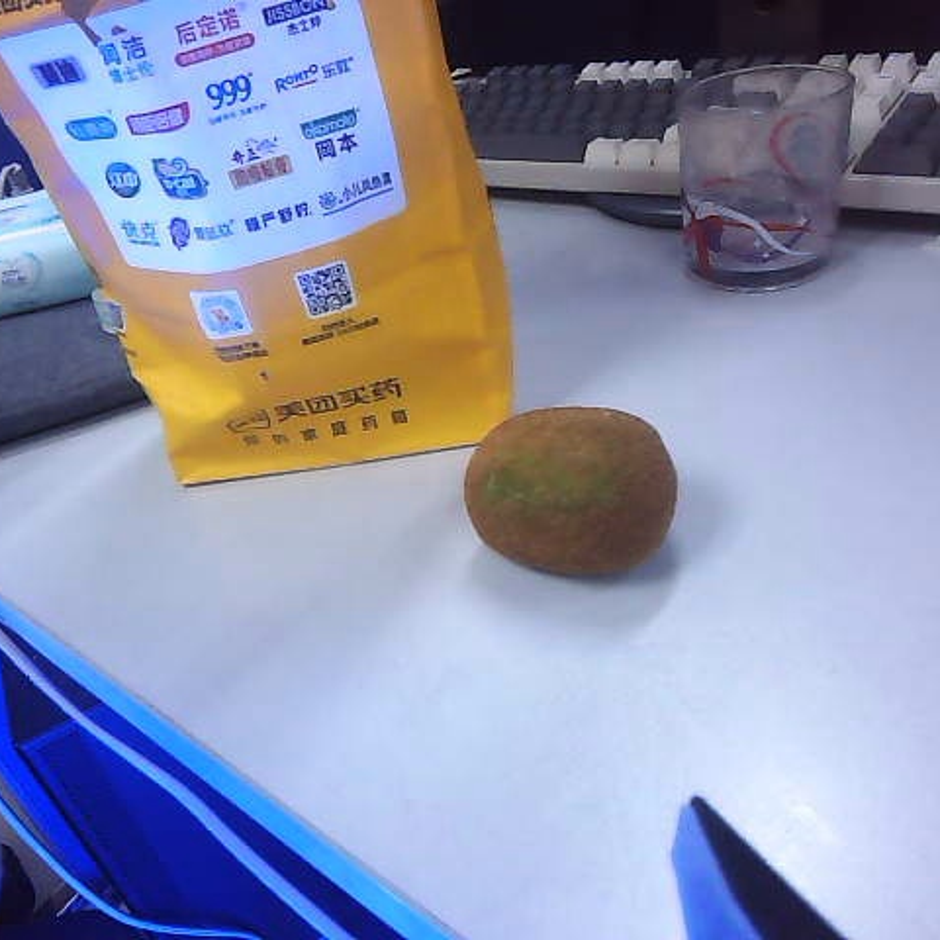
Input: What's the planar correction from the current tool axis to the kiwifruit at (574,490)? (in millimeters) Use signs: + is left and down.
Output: (-54, +71)
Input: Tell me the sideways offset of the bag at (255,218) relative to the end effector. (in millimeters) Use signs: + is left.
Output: +53
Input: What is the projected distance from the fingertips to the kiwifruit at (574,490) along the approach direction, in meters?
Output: 0.175
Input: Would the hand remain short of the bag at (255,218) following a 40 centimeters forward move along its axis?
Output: no
